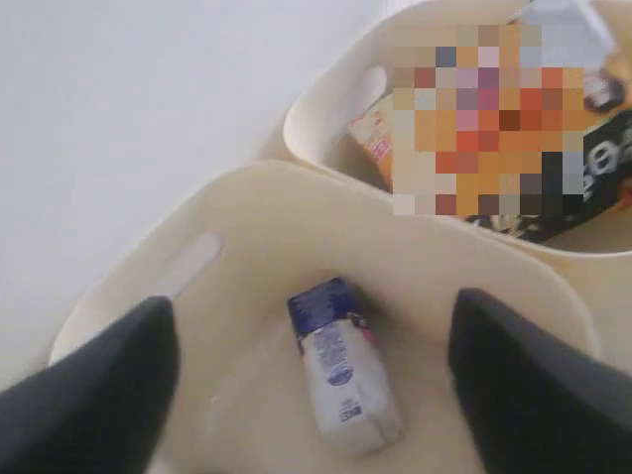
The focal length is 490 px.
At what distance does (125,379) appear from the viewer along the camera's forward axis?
0.10 meters

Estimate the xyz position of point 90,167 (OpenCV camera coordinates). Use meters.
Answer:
(-0.123, -0.038, 0.266)

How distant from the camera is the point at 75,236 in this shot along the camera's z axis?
27.7 centimetres

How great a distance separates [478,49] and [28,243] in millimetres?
282

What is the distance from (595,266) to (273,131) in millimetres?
221

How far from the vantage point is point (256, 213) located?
327mm

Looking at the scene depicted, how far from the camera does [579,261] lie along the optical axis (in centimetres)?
20.5

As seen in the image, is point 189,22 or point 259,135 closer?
point 189,22

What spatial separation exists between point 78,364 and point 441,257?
18.9 cm

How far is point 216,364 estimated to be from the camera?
14.37 inches

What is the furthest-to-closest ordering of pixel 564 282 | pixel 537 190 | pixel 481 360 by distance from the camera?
pixel 537 190 > pixel 564 282 > pixel 481 360

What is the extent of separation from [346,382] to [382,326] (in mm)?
63

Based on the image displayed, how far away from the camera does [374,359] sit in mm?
314

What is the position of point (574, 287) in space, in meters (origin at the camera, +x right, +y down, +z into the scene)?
(0.116, 0.022, 0.222)

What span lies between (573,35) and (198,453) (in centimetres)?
35.0

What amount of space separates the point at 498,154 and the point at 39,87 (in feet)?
0.82

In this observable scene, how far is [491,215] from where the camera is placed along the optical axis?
0.30m

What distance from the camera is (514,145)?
0.29 meters

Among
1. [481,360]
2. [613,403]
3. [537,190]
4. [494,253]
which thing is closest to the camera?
[613,403]

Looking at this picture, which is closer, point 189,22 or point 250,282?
point 189,22

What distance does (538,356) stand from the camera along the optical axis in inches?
3.41

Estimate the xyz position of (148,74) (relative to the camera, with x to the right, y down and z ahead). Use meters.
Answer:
(-0.092, -0.089, 0.266)
